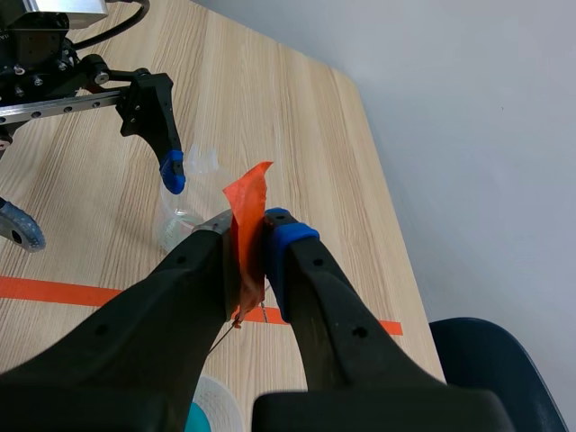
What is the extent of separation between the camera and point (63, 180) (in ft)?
1.314

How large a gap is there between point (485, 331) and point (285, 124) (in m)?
0.492

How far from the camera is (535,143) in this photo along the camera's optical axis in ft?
2.675

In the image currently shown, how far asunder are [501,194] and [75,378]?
1040 millimetres

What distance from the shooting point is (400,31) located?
815 mm

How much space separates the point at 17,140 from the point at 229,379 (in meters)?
0.362

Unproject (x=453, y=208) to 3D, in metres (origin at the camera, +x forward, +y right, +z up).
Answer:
(0.996, 0.454, 0.015)

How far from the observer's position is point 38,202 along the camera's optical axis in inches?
14.72

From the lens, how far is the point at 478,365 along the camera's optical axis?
0.536 m

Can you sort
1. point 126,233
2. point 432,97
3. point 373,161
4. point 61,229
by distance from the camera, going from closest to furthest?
point 61,229 → point 126,233 → point 373,161 → point 432,97

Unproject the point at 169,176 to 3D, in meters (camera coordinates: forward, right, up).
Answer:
(0.264, -0.093, 0.028)

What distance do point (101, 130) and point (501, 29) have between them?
793 millimetres

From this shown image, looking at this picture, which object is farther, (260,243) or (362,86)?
(362,86)

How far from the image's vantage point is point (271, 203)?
1.783 feet

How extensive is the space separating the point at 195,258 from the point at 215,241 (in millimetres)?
11

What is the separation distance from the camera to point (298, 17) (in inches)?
34.42

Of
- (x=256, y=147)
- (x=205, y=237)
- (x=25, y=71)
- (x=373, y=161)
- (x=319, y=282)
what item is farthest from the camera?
(x=373, y=161)

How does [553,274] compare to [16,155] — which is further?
[553,274]

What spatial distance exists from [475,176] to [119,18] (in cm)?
87.7

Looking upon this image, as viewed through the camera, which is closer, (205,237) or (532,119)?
(205,237)

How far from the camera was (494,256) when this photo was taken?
1015 millimetres

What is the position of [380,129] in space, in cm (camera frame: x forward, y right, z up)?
(96.9, 23.9, 23.3)

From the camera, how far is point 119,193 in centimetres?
42.6
